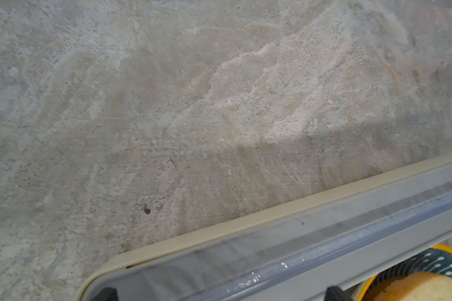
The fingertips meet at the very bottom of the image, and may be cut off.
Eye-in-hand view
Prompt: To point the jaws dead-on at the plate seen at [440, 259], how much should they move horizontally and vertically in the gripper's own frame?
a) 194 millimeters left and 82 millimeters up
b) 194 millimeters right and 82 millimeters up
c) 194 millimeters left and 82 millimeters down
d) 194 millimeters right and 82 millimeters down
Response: d)

